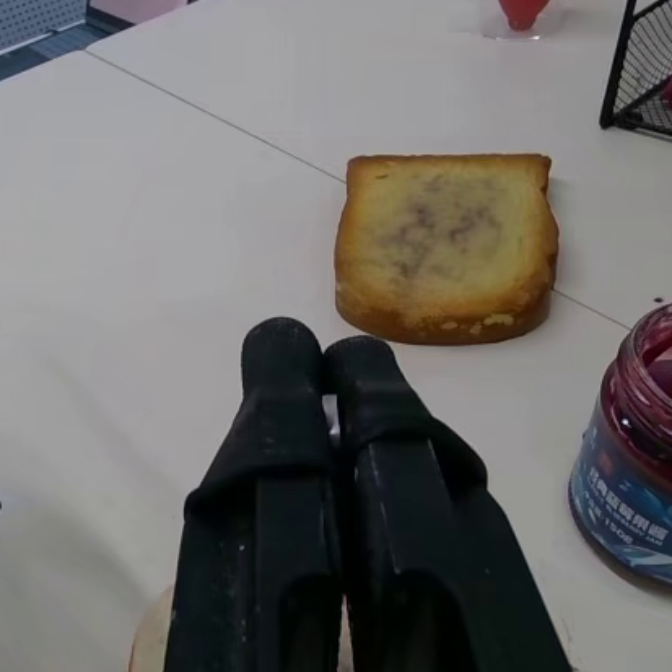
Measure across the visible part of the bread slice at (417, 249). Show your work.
True size ≈ 10.2 cm
Edge pixels: (336, 249), (557, 249)
Apparent size = 557 - 336 = 221 px
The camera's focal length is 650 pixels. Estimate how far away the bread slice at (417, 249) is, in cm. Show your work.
Depth = focal length × true size / apparent size = 650 × 10.2 / 221 = 30.0 cm
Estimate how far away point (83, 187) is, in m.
0.437
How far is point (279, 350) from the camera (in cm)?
8.2
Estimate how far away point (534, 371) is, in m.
0.269
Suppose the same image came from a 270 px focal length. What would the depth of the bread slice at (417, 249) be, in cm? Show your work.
Depth = focal length × true size / apparent size = 270 × 10.2 / 221 = 12.5 cm
